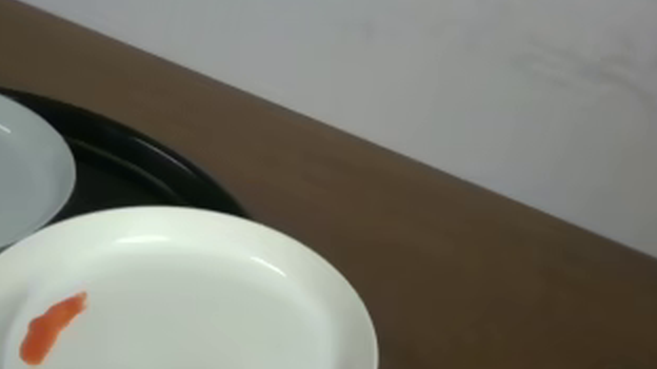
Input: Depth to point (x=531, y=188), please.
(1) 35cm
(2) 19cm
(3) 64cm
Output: (3)
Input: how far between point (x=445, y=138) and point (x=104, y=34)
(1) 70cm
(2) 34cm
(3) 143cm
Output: (2)
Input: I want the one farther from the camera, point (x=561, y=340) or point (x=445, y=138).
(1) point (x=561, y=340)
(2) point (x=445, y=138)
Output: (2)
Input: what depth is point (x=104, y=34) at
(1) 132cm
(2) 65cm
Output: (2)
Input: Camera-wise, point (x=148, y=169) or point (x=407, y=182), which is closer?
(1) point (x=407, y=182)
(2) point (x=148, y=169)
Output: (2)
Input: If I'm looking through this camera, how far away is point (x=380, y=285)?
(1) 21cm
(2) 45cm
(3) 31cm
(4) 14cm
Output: (2)
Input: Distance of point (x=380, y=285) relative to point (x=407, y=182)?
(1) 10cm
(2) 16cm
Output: (2)
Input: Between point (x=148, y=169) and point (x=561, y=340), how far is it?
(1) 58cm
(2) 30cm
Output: (2)
